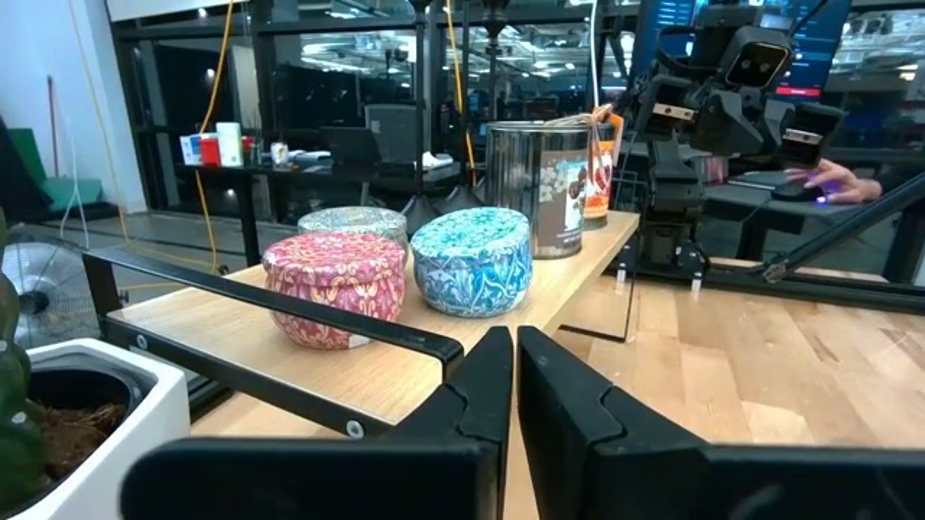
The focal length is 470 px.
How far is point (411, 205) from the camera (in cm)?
39.3
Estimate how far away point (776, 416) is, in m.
0.403
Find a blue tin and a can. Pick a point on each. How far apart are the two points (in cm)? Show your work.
Blue tin: at (470, 247), depth ~ 22.3 cm
Can: at (535, 152), depth ~ 31.1 cm
Gap across the image ~ 8.0 cm
Depth gap = 31.1 - 22.3 = 8.8 cm
Straight-line distance = sqrt(gap across the image**2 + depth gap**2) = sqrt(8.0**2 + 8.8**2) = 11.9 cm
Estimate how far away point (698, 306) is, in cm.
63.0
